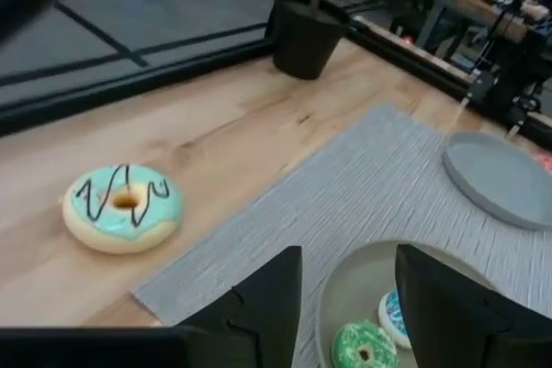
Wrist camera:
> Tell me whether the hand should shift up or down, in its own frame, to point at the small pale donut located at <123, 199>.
Down
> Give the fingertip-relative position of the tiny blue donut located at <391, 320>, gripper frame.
0.046 meters to the right; 0.128 meters down; 0.135 meters forward
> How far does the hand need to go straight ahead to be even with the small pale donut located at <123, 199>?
0.173 meters
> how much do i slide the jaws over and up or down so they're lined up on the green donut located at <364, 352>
0.023 meters to the right; 0.138 meters down
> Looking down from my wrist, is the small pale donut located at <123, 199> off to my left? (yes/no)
Yes
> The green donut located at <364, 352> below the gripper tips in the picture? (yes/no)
Yes
